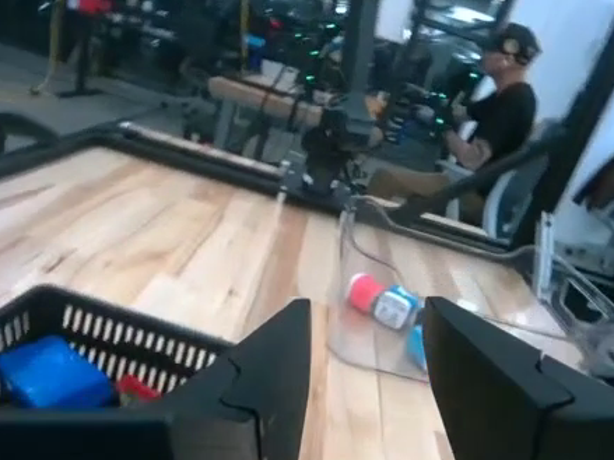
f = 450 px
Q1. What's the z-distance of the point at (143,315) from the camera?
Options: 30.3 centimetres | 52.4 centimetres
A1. 30.3 centimetres

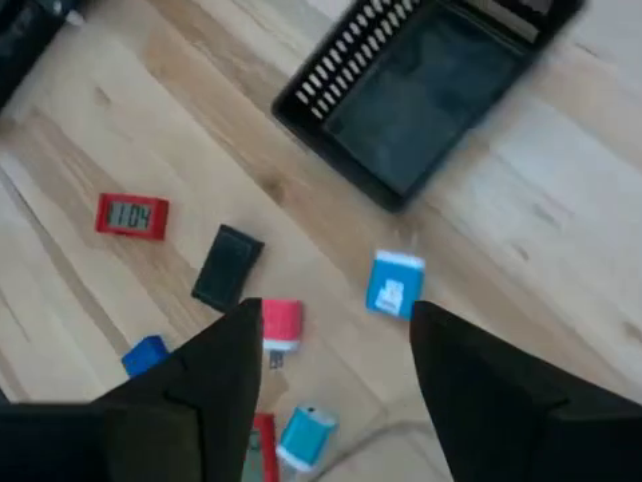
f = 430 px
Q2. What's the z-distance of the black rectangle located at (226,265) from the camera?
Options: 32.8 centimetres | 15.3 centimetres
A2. 32.8 centimetres

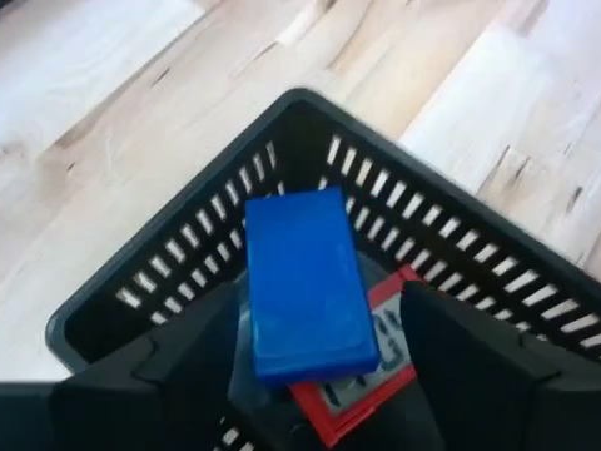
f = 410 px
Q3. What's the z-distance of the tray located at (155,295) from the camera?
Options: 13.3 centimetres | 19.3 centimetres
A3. 13.3 centimetres

